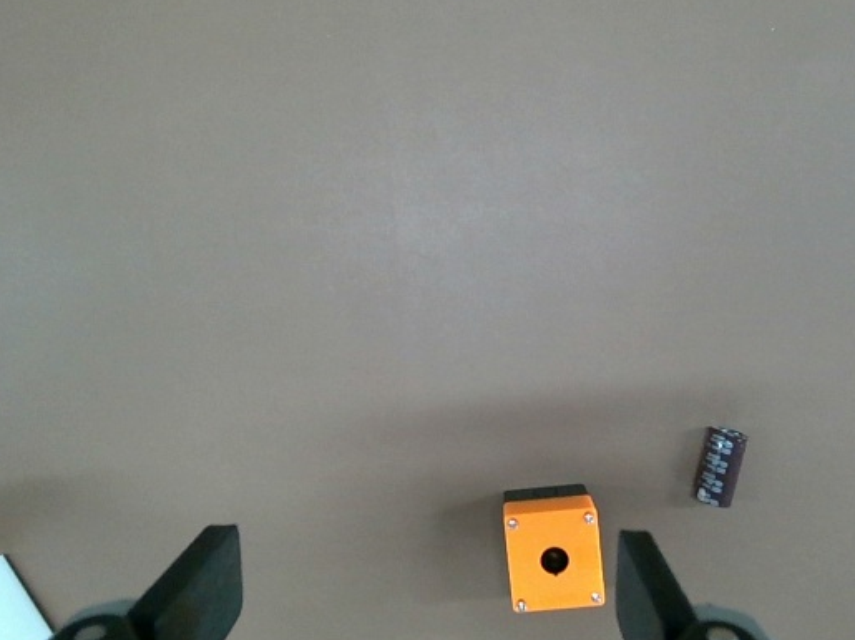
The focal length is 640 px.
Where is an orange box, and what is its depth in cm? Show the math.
Pixel: (548, 521)
Edges: (547, 488), (558, 609)
Apparent span = √((558 - 547)² + (609 - 488)²) = 121 px
Real span ≈ 9.2 cm
Depth = focal length · real span / apparent span = 640 · 9.2 / 121 = 48.7 cm
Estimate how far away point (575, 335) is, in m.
0.549
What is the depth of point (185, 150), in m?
0.551
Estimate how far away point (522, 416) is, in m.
0.554
